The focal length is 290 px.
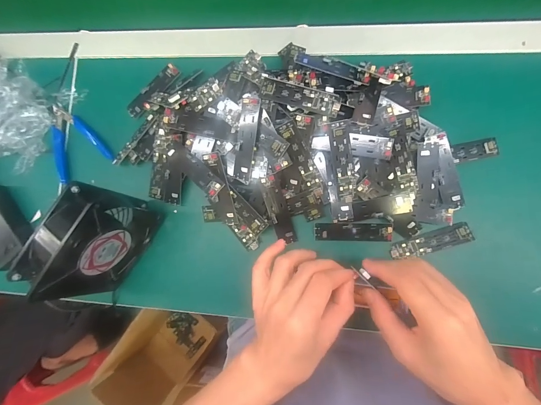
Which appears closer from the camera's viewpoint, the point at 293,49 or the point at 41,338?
the point at 293,49

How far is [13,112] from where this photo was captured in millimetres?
409

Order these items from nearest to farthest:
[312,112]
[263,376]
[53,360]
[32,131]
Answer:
1. [263,376]
2. [312,112]
3. [32,131]
4. [53,360]

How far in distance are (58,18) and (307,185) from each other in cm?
151.0

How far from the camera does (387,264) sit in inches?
11.38

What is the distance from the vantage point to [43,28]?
1.237m

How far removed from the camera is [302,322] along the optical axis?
0.252 meters

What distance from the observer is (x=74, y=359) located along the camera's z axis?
3.076ft

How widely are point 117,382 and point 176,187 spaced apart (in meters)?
0.926

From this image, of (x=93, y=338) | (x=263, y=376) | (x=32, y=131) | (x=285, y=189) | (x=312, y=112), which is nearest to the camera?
(x=263, y=376)

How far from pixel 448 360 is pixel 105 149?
1.500 feet

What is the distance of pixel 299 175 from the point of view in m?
0.349

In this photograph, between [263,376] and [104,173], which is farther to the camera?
[104,173]

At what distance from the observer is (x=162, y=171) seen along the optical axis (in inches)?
15.20

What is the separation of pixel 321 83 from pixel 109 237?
299 mm

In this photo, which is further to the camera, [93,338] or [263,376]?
[93,338]

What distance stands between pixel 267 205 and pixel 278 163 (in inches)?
2.14

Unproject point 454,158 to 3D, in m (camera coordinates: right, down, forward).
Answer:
(0.219, -0.052, 0.350)

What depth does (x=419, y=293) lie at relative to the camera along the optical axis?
0.252 metres

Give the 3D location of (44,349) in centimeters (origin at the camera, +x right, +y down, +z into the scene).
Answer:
(-52.1, 33.9, 67.7)

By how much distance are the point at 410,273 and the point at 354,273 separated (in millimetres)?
52

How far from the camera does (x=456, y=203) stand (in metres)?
0.347

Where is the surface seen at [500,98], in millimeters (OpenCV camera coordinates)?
(321, -145, 410)
